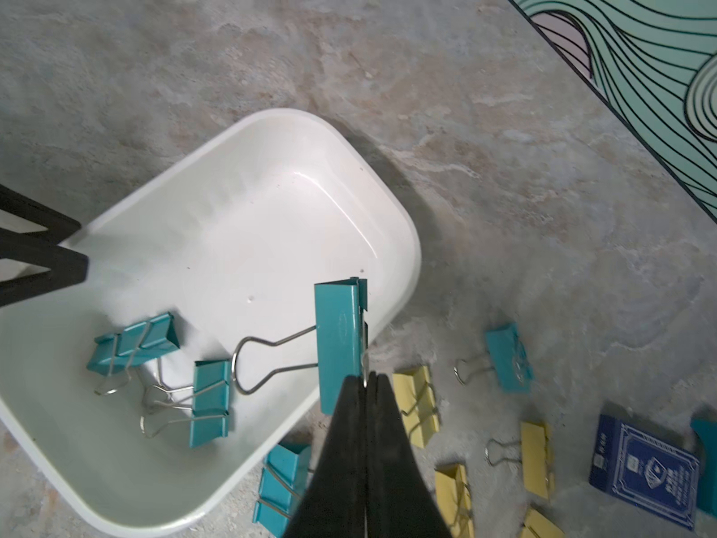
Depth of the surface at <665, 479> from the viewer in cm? 25.5
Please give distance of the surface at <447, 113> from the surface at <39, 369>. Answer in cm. 39.4
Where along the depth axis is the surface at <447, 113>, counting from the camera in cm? 33.5
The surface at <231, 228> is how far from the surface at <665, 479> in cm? 41.8
